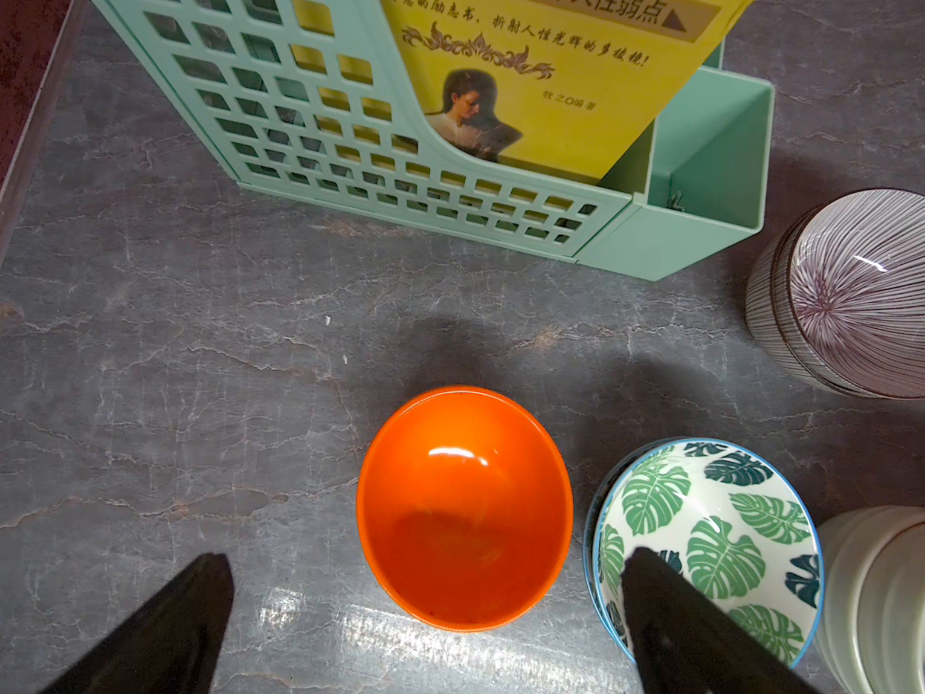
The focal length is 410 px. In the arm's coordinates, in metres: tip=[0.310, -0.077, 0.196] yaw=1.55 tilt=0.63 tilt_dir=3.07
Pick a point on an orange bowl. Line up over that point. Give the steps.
Orange bowl: pixel (463, 489)
Spot straight below the gripper: (416, 471)
Offset right in the image ≈ 0.029 m
Offset up in the image ≈ -0.011 m
Image right, in the arm's axes = (cos(yaw), sin(yaw)) = (cos(1.55), sin(1.55)) = (0.021, 1.000)
Image up, in the arm's axes = (-sin(yaw), cos(yaw)) = (-1.000, 0.021)
Move = offset right × image right + offset up × image up = 0.029 × (0.021, 1.000) + (-0.011) × (-1.000, 0.021) = (0.012, 0.029) m
Goal = tip + move = (0.310, -0.077) + (0.012, 0.029) = (0.322, -0.048) m
Length of the move = √(0.012² + 0.029²) = 0.031 m
Lined up before moving (within 0.02 m)? 0.031 ≥ 0.02, so no
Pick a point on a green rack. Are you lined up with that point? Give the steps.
Green rack: pixel (318, 132)
Spot straight below the gripper: (416, 471)
Offset right in the image ≈ -0.054 m
Offset up in the image ≈ 0.173 m
Image right, in the arm's axes = (cos(yaw), sin(yaw)) = (cos(1.55), sin(1.55)) = (0.021, 1.000)
Image up, in the arm's axes = (-sin(yaw), cos(yaw)) = (-1.000, 0.021)
Move = offset right × image right + offset up × image up = -0.054 × (0.021, 1.000) + 0.173 × (-1.000, 0.021) = (-0.174, -0.050) m
Goal = tip + move = (0.310, -0.077) + (-0.174, -0.050) = (0.136, -0.127) m
Length of the move = √((-0.174)² + (-0.050)²) = 0.181 m
Lined up (within 0.02 m)? 0.181 ≥ 0.02, so no
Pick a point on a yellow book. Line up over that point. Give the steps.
Yellow book: pixel (547, 66)
Spot straight below the gripper: (416, 471)
Offset right in the image ≈ 0.053 m
Offset up in the image ≈ 0.165 m
Image right, in the arm's axes = (cos(yaw), sin(yaw)) = (cos(1.55), sin(1.55)) = (0.021, 1.000)
Image up, in the arm's axes = (-sin(yaw), cos(yaw)) = (-1.000, 0.021)
Move = offset right × image right + offset up × image up = 0.053 × (0.021, 1.000) + 0.165 × (-1.000, 0.021) = (-0.164, 0.056) m
Goal = tip + move = (0.310, -0.077) + (-0.164, 0.056) = (0.146, -0.021) m
Length of the move = √((-0.164)² + 0.056²) = 0.173 m
Lined up before moving (within 0.02 m)? 0.173 ≥ 0.02, so no
